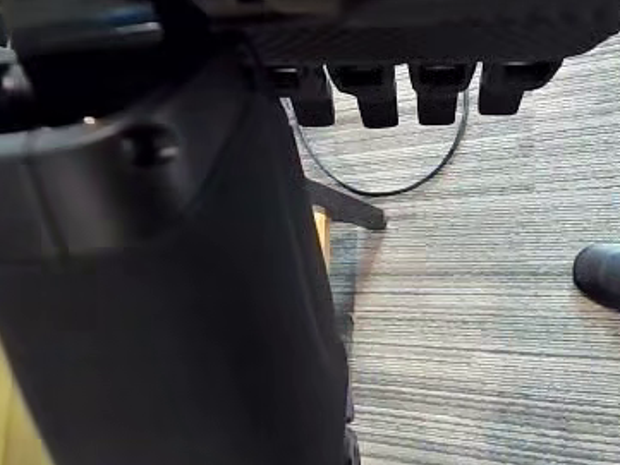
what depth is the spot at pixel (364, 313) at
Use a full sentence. By my estimate, the spot at pixel (364, 313) is 641mm from the camera.
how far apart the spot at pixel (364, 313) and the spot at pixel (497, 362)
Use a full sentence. The direct distance between the spot at pixel (364, 313) and the spot at pixel (497, 362) works out to 169mm.
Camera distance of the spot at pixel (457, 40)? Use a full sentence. Looking through the camera, the spot at pixel (457, 40) is about 58mm away.
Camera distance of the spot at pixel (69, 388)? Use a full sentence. The spot at pixel (69, 388) sits 51mm from the camera.
